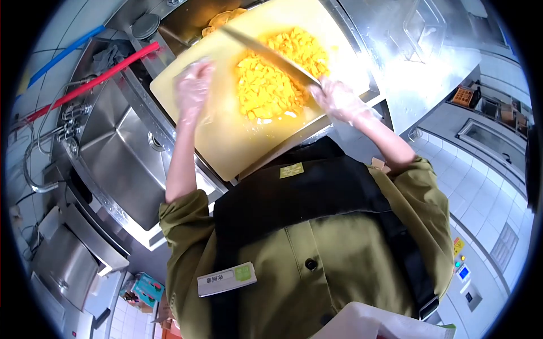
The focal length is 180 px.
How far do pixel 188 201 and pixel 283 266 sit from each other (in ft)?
0.665

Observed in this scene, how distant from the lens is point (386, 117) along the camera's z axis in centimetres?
44.4

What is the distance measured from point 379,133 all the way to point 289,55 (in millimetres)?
248

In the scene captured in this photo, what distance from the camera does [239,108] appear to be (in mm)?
367

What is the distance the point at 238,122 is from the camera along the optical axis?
0.378 metres

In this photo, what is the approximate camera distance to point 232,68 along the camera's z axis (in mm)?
319

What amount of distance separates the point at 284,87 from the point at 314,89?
0.072 m

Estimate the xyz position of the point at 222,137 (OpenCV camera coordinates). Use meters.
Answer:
(-0.119, -0.076, 0.387)

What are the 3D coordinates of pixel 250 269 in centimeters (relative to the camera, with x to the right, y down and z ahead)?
(-2.5, 10.5, 16.3)

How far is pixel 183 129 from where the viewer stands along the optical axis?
10.49 inches

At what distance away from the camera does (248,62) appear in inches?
12.40

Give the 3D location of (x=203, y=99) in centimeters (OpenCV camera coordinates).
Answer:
(-12.1, -12.1, 26.4)

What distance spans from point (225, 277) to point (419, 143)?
1995 mm

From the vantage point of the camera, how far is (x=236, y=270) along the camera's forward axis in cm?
16.4

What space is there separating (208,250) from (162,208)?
5.99 inches

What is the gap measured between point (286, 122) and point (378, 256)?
33.5 cm

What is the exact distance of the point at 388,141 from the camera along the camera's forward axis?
280 mm

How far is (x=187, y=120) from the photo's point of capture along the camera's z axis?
262mm
